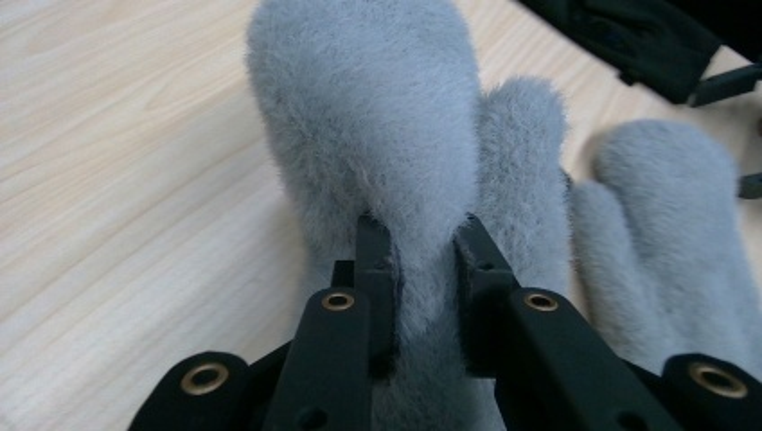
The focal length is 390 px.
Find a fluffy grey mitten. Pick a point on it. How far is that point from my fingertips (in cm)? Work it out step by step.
Where the fingertips would meet: pixel (414, 241), depth ≈ 11.4 cm
Fluffy grey mitten: pixel (671, 295), depth ≈ 18.8 cm
Ahead = object depth - fingertip depth = 18.8 - 11.4 = 7.4 cm
Right of the fingertips ≈ 13.1 cm
Down from the fingertips ≈ 3.1 cm
Total distance = √(ahead² + right² + down²) = √(7.4² + 13.1² + 3.1²) = 15.4 cm
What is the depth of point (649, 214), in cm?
21.0
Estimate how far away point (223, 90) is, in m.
0.225
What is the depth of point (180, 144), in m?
0.205
